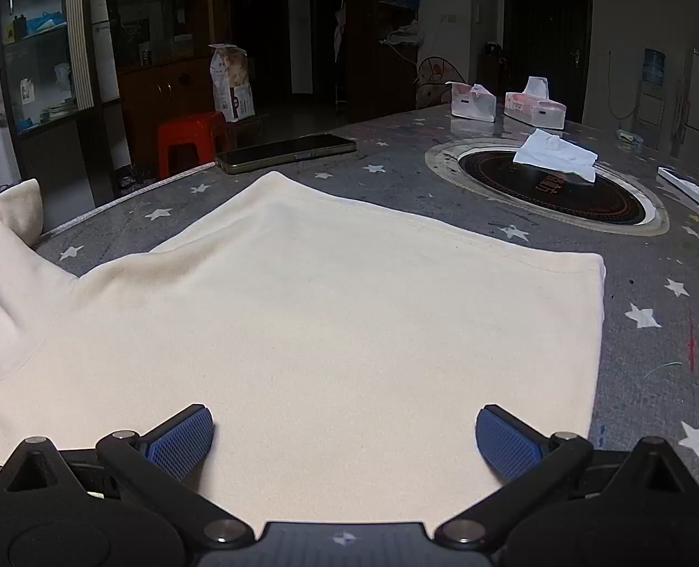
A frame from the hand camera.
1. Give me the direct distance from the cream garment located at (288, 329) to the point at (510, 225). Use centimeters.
21.0 centimetres
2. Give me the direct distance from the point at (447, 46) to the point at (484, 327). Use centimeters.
433.1 centimetres
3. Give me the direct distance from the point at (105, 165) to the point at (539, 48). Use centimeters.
452.9 centimetres
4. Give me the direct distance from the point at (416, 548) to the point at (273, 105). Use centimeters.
503.6 centimetres
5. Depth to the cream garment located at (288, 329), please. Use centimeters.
19.5 centimetres
